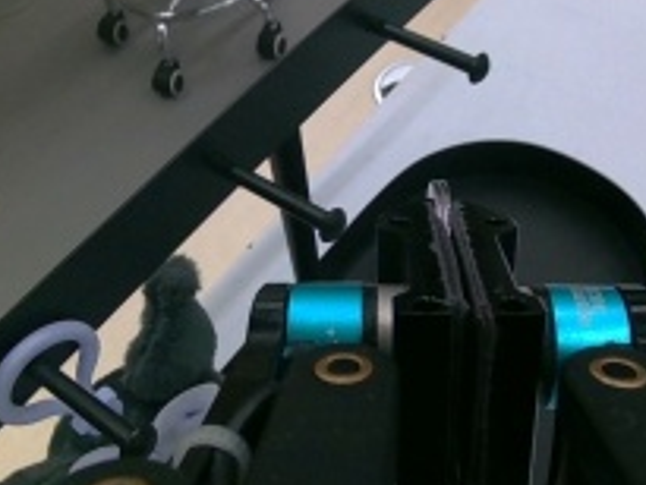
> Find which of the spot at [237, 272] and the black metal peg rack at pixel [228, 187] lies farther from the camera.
My answer is the spot at [237, 272].
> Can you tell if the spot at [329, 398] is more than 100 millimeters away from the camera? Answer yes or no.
No.
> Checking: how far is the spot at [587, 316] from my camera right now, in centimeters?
Close to 8.2 centimeters.
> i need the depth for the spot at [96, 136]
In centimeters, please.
Roughly 134.5 centimeters from the viewpoint.
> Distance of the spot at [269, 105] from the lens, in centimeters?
It's 18.8 centimeters away.
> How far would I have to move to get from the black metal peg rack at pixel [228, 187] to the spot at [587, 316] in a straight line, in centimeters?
Somewhere around 12.4 centimeters.
